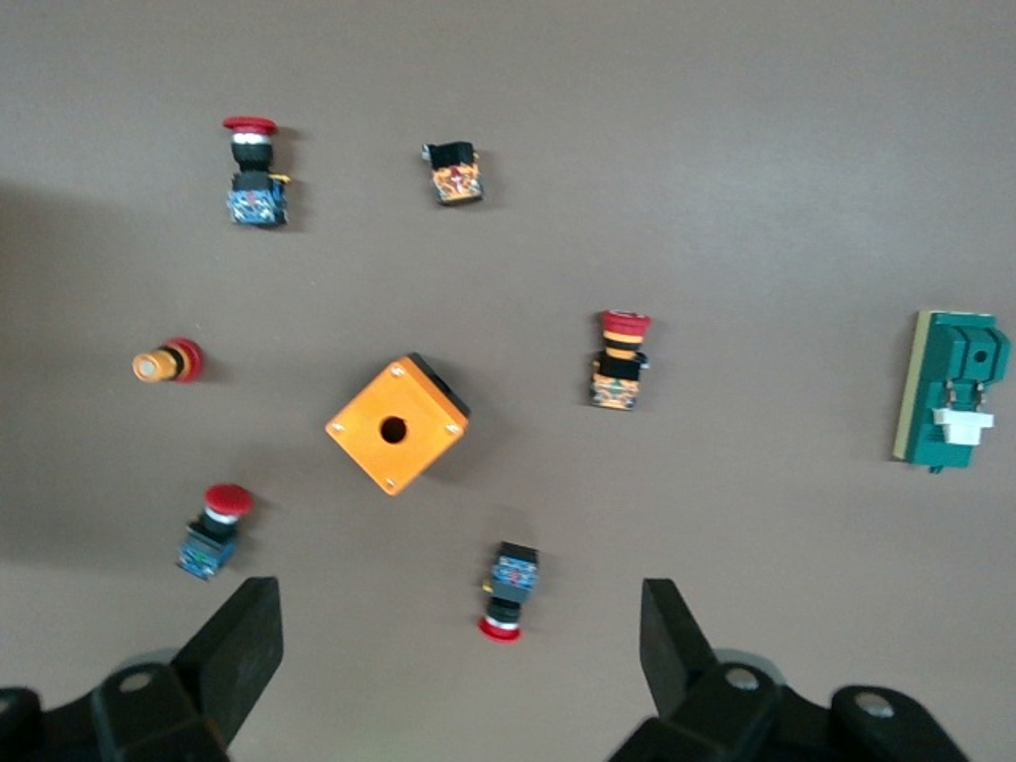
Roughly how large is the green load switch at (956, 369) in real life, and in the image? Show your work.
Actual size ≈ 12.2 cm
Opposite edges: (938, 471), (967, 314)
Apparent size = sqrt((967 - 938)^2 + (471 - 314)^2) = 160 px
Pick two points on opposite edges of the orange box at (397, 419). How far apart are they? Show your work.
Actual size ≈ 7.2 cm
Opposite edges: (367, 387), (434, 459)
Apparent size = sqrt((434 - 367)^2 + (459 - 387)^2) = 98 px
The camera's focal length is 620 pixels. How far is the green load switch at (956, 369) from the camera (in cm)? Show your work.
Distance from the camera = focal length * actual size / apparent size = 620 * 12.2 / 160 = 47.3 cm
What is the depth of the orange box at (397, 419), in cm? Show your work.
Distance from the camera = focal length * actual size / apparent size = 620 * 7.2 / 98 = 45.6 cm
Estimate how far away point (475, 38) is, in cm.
46.0
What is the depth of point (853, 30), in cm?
44.5
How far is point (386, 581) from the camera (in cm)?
55.1
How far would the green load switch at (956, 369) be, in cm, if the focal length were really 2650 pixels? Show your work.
Distance from the camera = focal length * actual size / apparent size = 2650 * 12.2 / 160 = 202.1 cm
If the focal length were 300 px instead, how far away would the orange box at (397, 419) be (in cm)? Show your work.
Distance from the camera = focal length * actual size / apparent size = 300 * 7.2 / 98 = 22.0 cm
